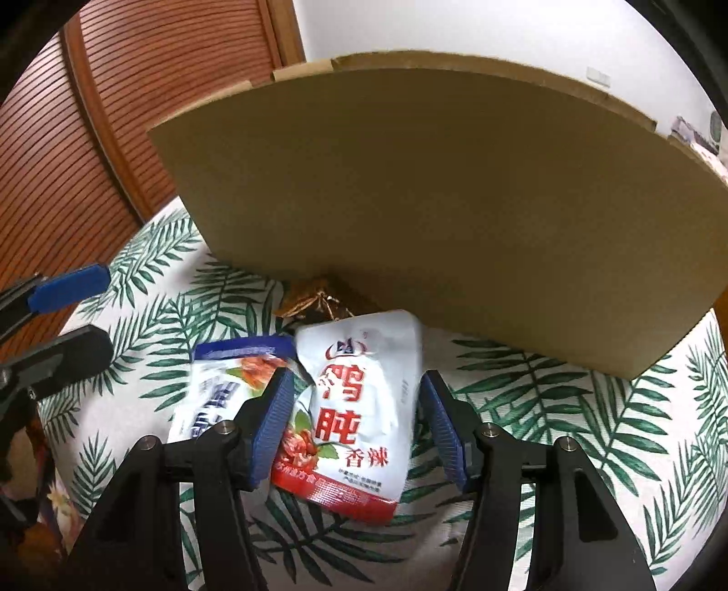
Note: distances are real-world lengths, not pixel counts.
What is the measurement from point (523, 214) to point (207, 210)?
0.166 m

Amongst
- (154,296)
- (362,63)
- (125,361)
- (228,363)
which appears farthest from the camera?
(362,63)

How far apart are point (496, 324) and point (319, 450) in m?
0.098

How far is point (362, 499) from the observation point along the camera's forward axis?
8.9cm

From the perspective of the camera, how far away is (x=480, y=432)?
74 mm

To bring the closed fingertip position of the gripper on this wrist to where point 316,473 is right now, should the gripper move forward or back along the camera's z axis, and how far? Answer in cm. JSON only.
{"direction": "back", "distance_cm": 3.4}

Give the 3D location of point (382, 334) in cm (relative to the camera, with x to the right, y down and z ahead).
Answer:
(1.1, 1.4, 11.7)

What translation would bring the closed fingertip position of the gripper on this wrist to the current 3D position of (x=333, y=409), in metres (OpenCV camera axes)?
(-0.010, 0.007, -0.022)

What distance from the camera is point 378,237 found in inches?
4.37

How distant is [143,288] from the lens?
20.8cm

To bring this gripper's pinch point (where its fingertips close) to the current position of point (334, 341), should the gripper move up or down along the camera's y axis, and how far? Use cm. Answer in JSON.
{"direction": "up", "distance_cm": 1.9}

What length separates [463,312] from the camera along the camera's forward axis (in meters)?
0.126

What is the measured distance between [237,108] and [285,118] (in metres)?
0.023

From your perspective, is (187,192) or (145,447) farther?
(187,192)

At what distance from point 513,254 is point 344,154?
0.221ft

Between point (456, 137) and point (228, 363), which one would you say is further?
point (228, 363)

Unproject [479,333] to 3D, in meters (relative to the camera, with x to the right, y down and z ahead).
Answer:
(0.063, 0.016, 0.133)

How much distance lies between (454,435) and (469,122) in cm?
9.0

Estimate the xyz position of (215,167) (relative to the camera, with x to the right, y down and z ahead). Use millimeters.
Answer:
(-69, -65, 114)

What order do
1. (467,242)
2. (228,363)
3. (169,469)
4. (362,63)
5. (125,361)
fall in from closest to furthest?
(169,469) → (467,242) → (228,363) → (125,361) → (362,63)

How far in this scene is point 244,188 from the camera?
11.9cm

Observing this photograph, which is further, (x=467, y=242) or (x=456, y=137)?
(x=467, y=242)

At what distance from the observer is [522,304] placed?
0.103 meters

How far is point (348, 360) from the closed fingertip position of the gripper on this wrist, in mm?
18

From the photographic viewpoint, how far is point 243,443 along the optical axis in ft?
0.236

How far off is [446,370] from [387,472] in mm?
59

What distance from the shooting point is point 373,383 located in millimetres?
110
